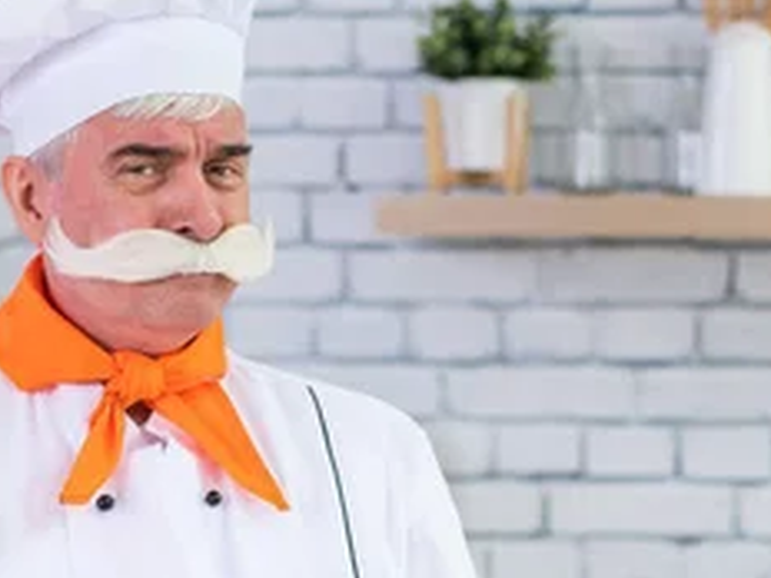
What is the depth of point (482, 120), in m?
3.844
